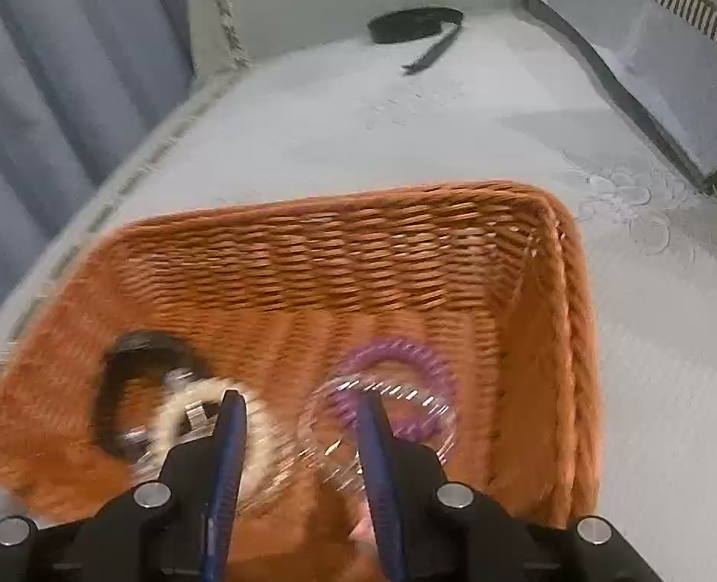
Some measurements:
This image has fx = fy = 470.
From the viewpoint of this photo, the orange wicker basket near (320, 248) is 25.2cm away.
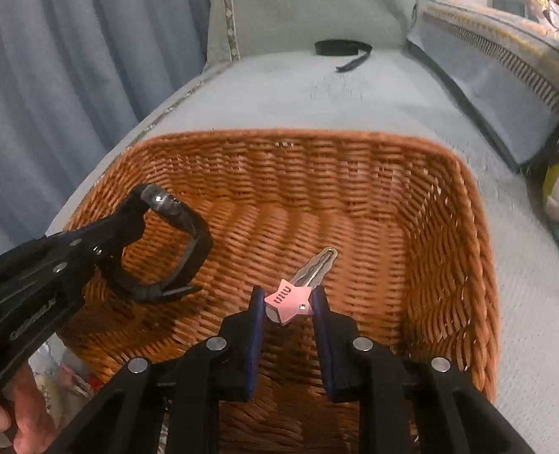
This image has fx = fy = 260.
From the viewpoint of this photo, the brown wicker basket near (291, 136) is 18.0cm away.
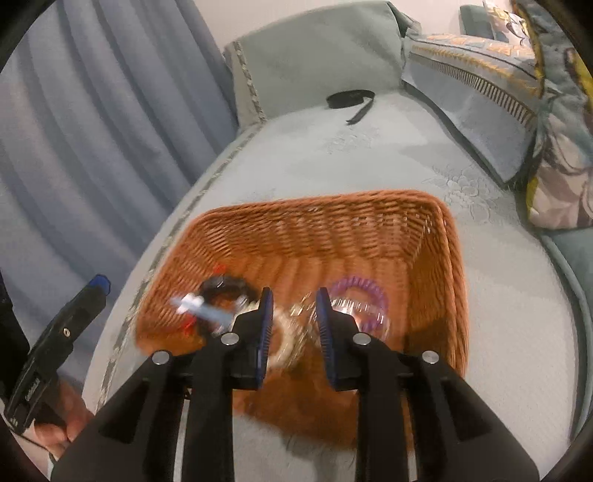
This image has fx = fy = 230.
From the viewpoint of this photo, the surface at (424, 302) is 14.8cm away.
